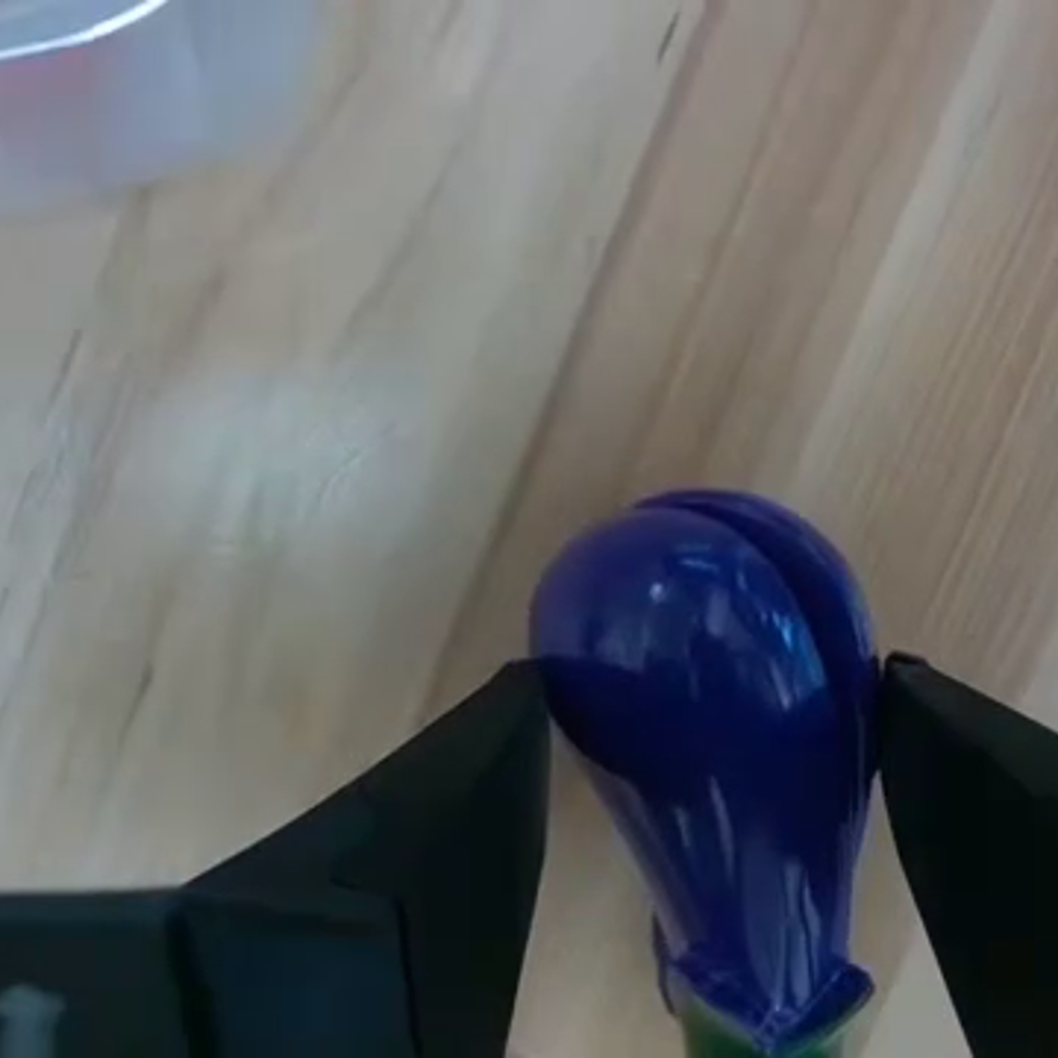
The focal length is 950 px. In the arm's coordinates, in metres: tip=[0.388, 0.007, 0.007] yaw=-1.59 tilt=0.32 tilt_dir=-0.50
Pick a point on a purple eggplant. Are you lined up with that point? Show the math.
Purple eggplant: at (715, 739)
Going straight down, the gripper lands at: (708, 704)
Offset right in the picture ~ -0.003 m
Offset up in the picture ~ -0.001 m
Picture right, in the arm's axes = (cos(yaw), sin(yaw)) = (cos(-1.59), sin(-1.59)) = (-0.019, -1.000)
Picture up, in the arm's axes = (-sin(yaw), cos(yaw)) = (1.000, -0.019)
Move = offset right * picture right + offset up * picture up = -0.003 * (-0.019, -1.000) + (-0.001) * (1.000, -0.019) = (-0.001, 0.003) m
New position = tip + move = (0.388, 0.007) + (-0.001, 0.003) = (0.387, 0.010) m
Distance to move = sqrt((-0.001)**2 + 0.003**2) = 0.003 m
Lined up (within 0.02 m)? 0.003 < 0.02, so yes
